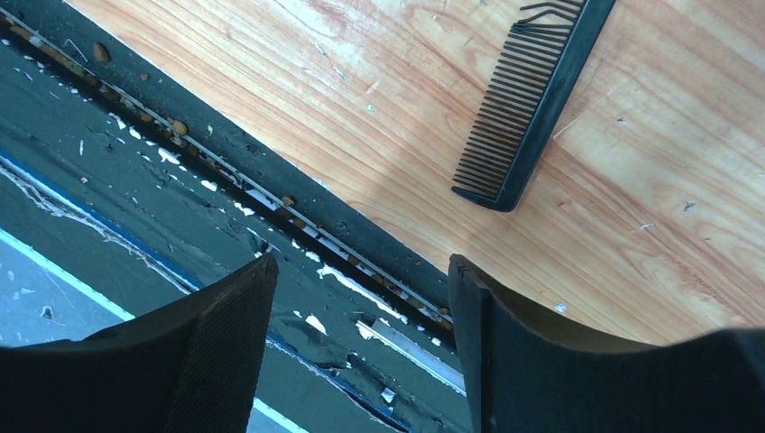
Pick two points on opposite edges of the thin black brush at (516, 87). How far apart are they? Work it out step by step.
Real size ≈ 2.5 cm
Edges: (492, 76), (561, 109)
Size in pixels = √((561 − 492)² + (109 − 76)²) = 76 px
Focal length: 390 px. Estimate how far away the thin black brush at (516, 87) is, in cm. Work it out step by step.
Depth = focal length × real size / size in pixels = 390 × 2.5 / 76 = 12.8 cm
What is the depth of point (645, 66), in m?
0.116
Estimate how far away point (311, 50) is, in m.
0.140
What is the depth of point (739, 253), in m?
0.132
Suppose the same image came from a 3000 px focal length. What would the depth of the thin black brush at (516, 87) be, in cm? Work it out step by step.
Depth = focal length × real size / size in pixels = 3000 × 2.5 / 76 = 98.7 cm
